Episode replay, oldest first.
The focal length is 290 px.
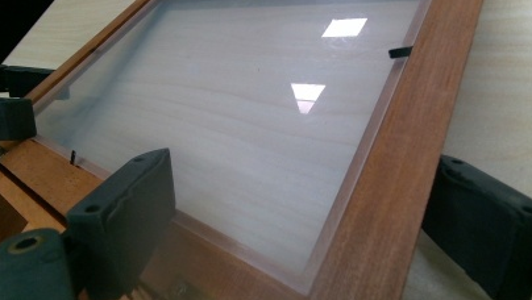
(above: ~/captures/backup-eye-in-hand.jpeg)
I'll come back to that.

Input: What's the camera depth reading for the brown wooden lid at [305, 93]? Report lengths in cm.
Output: 15.4 centimeters
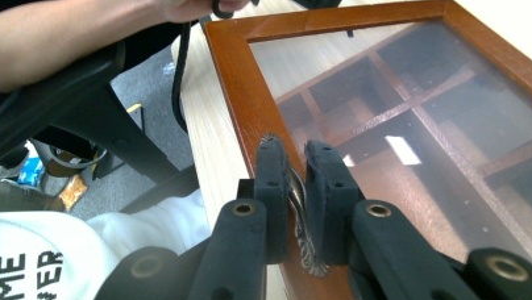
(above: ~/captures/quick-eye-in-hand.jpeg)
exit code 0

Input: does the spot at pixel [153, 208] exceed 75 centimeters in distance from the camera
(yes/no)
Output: no
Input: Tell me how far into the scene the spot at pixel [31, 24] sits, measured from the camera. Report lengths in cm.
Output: 31.5 centimeters
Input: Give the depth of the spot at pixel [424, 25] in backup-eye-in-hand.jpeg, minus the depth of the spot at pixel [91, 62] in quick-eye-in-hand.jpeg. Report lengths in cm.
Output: -24.7 centimeters
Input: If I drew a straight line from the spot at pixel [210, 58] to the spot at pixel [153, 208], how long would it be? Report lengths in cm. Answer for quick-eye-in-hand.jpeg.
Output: 23.6 centimeters
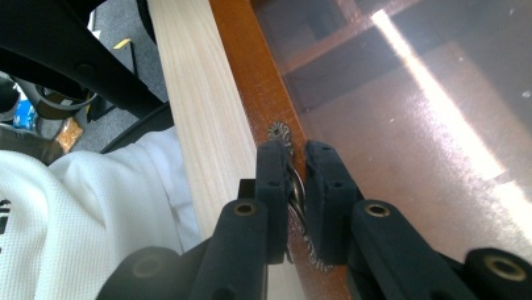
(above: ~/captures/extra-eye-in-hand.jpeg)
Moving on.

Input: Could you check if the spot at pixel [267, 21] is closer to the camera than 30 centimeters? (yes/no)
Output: yes
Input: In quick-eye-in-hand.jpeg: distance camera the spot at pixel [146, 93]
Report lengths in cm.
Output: 160.3 centimeters
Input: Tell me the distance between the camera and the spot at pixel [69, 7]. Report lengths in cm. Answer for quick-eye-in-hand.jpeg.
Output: 30.8 centimeters
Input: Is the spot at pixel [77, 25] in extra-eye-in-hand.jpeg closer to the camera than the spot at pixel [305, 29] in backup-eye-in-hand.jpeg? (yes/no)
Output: no
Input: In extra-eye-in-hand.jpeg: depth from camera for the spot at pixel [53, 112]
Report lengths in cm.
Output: 131.4 centimeters
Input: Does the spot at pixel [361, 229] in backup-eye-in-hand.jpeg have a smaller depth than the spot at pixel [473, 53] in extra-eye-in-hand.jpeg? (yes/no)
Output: yes
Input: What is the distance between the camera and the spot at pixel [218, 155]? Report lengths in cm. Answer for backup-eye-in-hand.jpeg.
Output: 16.1 centimeters
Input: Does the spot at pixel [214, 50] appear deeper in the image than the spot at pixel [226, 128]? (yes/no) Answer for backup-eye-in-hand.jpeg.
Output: yes
